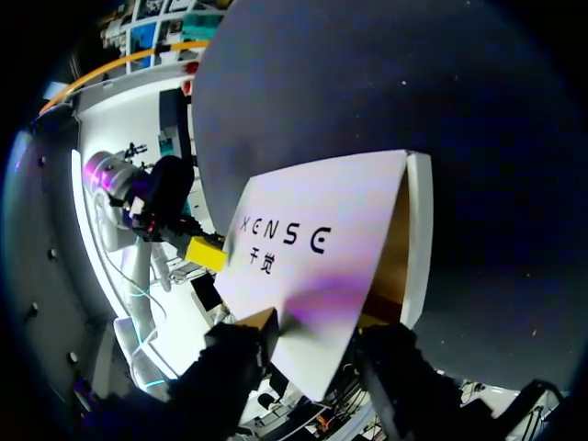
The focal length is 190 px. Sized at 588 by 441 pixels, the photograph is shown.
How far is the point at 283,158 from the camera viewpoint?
0.228 meters

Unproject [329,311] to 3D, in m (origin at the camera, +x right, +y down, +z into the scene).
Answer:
(0.011, 0.038, 0.092)

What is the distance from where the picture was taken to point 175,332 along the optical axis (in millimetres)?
2450

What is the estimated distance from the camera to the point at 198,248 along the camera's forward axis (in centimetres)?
16.3

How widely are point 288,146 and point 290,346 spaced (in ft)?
0.674

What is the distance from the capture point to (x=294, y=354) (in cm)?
9.8

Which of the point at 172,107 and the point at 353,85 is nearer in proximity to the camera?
the point at 353,85

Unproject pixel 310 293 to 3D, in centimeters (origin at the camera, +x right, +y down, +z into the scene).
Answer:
(0.2, 3.1, 10.2)

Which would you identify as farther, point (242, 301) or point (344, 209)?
point (242, 301)

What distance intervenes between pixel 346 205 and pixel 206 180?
2.049 ft

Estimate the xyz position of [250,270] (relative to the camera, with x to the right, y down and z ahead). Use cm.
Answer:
(-4.8, 2.9, 15.5)

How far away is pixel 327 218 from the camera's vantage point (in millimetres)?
109

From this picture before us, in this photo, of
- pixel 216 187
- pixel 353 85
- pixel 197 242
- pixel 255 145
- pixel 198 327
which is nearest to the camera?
pixel 353 85

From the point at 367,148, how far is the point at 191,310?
3515 millimetres

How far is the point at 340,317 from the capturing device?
87mm

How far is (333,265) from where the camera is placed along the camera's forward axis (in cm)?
9.6

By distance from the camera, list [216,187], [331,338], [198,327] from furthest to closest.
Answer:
[198,327], [216,187], [331,338]

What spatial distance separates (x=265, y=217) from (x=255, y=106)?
194mm

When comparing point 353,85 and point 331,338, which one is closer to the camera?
point 331,338

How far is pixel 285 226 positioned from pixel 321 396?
4.45 inches

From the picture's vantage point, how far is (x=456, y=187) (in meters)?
0.099

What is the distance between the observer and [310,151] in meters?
0.190
